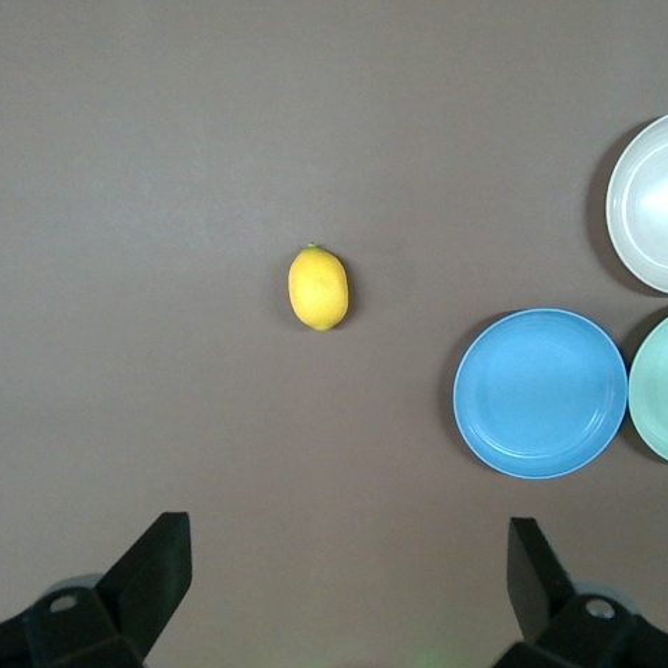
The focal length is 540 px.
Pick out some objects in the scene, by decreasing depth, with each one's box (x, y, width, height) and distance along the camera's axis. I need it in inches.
1. blue plate: [454, 309, 174, 170], 24.6 in
2. yellow lemon: [288, 244, 60, 87], 21.7 in

